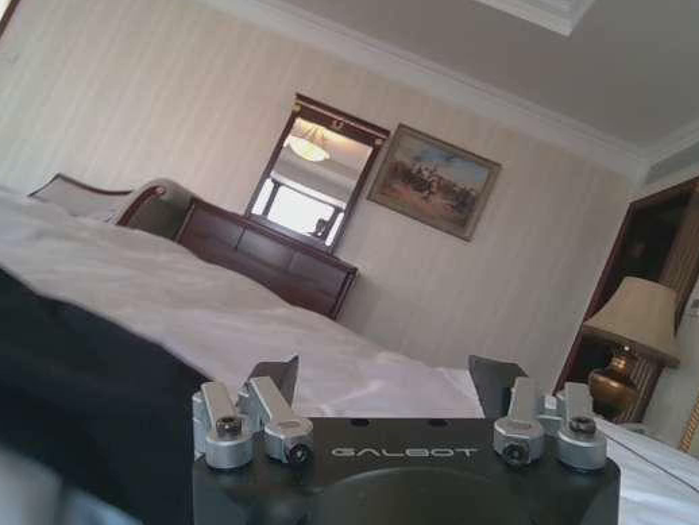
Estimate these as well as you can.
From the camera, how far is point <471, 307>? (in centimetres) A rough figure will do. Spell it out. Three hundred seventy-six centimetres
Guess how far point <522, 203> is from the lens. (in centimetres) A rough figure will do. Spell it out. Three hundred seventy-nine centimetres
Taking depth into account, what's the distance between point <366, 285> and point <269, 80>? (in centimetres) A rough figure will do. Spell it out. One hundred seventy centimetres
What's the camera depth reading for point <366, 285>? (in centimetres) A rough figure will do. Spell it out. Three hundred eighty-one centimetres
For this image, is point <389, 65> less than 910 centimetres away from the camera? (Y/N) Y
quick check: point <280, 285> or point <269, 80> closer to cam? Point <280, 285>
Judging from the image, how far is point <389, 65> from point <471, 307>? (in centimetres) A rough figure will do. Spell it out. One hundred eighty-nine centimetres
